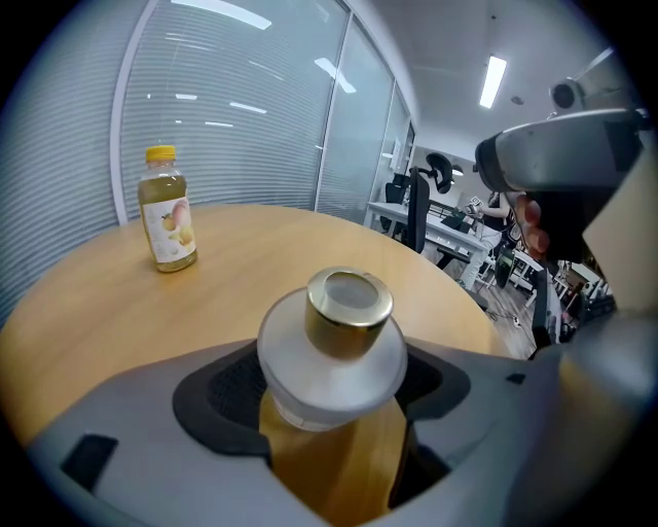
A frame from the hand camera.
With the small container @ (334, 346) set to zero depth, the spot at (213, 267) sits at 139 millimetres.
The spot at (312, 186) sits 1043 millimetres from the camera.
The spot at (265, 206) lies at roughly 593 millimetres from the camera.
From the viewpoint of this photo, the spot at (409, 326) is 166 millimetres away.
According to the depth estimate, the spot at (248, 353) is 77 millimetres from the camera.
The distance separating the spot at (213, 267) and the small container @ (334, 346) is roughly 225 millimetres.
